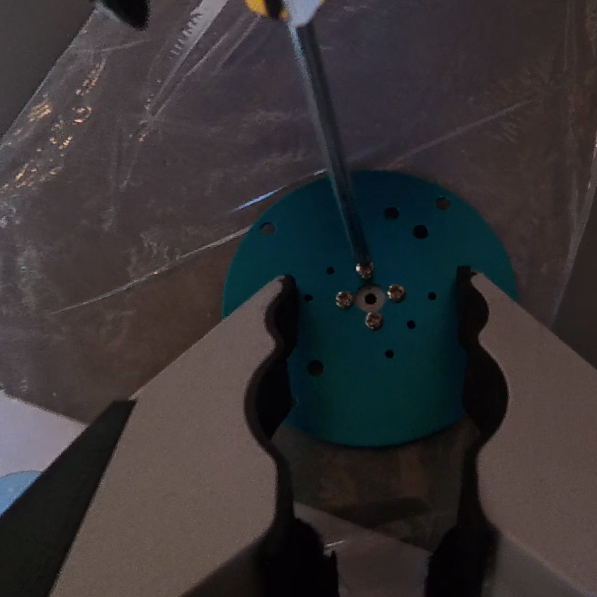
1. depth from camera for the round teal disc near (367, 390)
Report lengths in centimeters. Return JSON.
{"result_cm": 14.5}
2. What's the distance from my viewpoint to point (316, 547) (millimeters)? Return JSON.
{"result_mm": 138}
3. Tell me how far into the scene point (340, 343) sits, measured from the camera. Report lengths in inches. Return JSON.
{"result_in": 6.0}
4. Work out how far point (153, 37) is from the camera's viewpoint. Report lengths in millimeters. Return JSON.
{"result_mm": 203}
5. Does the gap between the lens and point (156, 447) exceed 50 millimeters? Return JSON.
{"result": true}
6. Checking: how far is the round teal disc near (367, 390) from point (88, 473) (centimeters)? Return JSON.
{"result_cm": 7.8}
